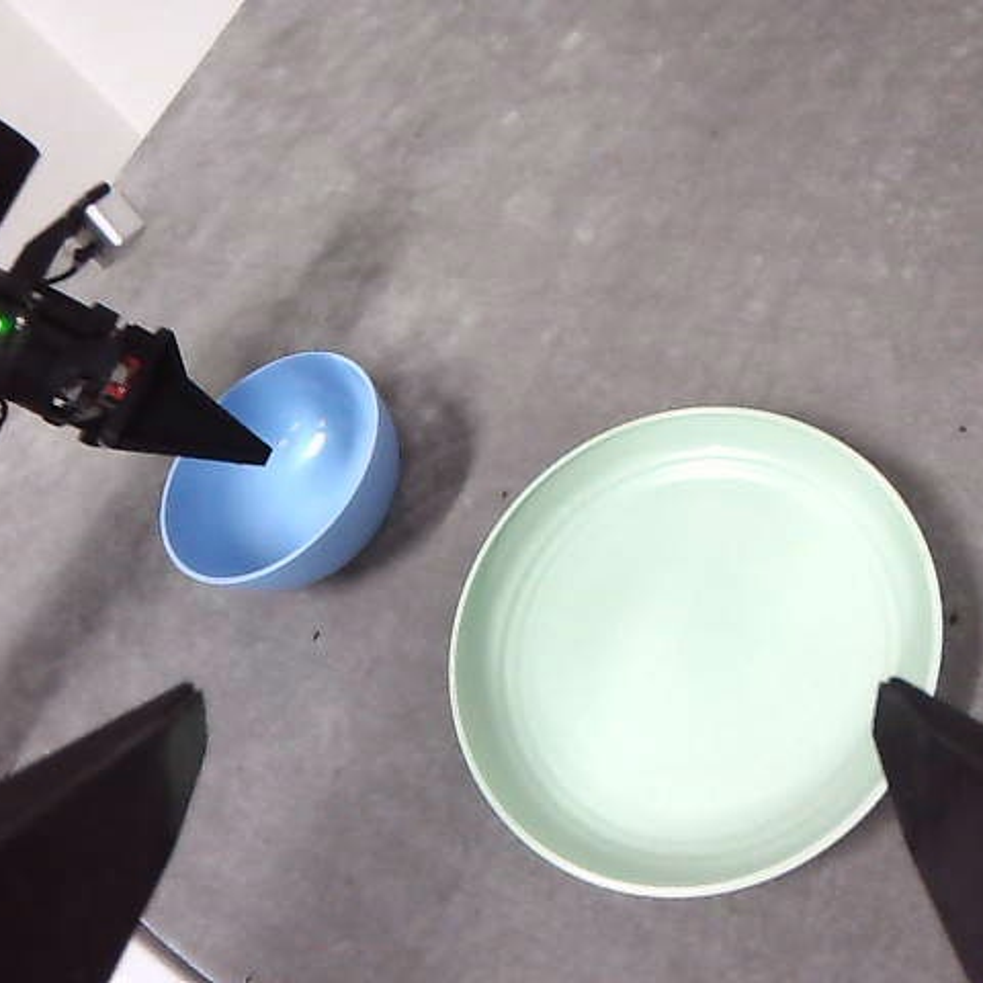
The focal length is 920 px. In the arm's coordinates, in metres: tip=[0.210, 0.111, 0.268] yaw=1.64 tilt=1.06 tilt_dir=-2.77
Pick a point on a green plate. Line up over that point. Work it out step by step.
Green plate: at (691, 609)
Where the gripper would land: (885, 971)
Gap right in the picture ≈ -0.048 m
Gap up in the picture ≈ 0.134 m
Picture right, in the arm's axes = (cos(yaw), sin(yaw)) = (cos(1.64), sin(1.64)) = (-0.069, 0.998)
Picture up, in the arm's axes = (-sin(yaw), cos(yaw)) = (-0.998, -0.069)
Move = gap right * picture right + gap up * picture up = -0.048 * (-0.069, 0.998) + 0.134 * (-0.998, -0.069) = (-0.130, -0.057) m
New position = tip + move = (0.210, 0.111) + (-0.130, -0.057) = (0.080, 0.054) m
Length of the move = sqrt((-0.130)^2 + (-0.057)^2) = 0.142 m
Lined up before the move (within 0.02 m)? 0.142 >= 0.02, so no
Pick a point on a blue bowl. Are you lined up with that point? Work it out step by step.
Blue bowl: at (271, 527)
Where the gripper would land: (885, 971)
Gap right in the picture ≈ -0.277 m
Gap up in the picture ≈ 0.229 m
Picture right, in the arm's axes = (cos(yaw), sin(yaw)) = (cos(1.64), sin(1.64)) = (-0.069, 0.998)
Picture up, in the arm's axes = (-sin(yaw), cos(yaw)) = (-0.998, -0.069)
Move = gap right * picture right + gap up * picture up = -0.277 * (-0.069, 0.998) + 0.229 * (-0.998, -0.069) = (-0.209, -0.292) m
New position = tip + move = (0.210, 0.111) + (-0.209, -0.292) = (0.001, -0.181) m
Length of the move = sqrt((-0.209)^2 + (-0.292)^2) = 0.359 m
Lined up (within 0.02 m)? 0.359 >= 0.02, so no
